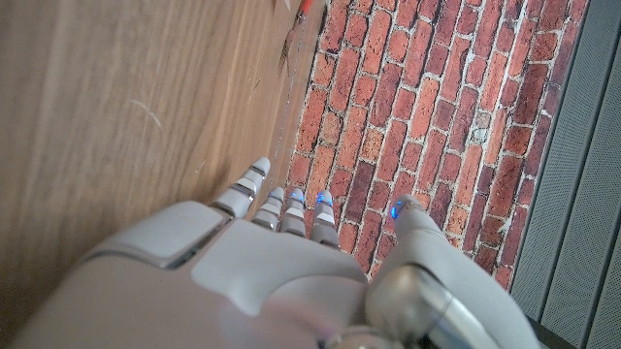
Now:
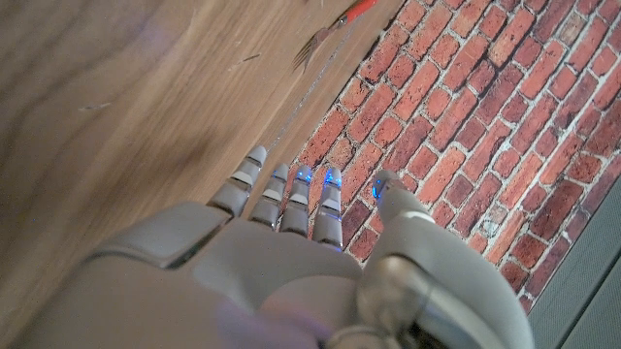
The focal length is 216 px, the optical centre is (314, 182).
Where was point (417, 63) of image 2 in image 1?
[368, 16]
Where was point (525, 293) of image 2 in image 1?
[526, 176]
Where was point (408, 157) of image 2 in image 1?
[391, 104]
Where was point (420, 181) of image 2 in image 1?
[408, 121]
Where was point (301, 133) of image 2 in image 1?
[292, 124]
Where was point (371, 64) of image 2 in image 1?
[327, 35]
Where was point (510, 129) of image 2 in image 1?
[469, 40]
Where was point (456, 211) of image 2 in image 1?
[447, 134]
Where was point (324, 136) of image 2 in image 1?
[311, 118]
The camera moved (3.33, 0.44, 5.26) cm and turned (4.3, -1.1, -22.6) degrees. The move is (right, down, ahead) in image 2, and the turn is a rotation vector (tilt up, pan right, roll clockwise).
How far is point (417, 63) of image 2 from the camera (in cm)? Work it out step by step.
Match in image 1: (368, 16)
Lens distortion: small, but non-square pixels can throw off triangulation
Estimated depth ≈ 64.6 cm
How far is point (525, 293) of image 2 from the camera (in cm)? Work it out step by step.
Match in image 1: (526, 176)
Lens distortion: small, but non-square pixels can throw off triangulation
Estimated depth ≈ 62.8 cm
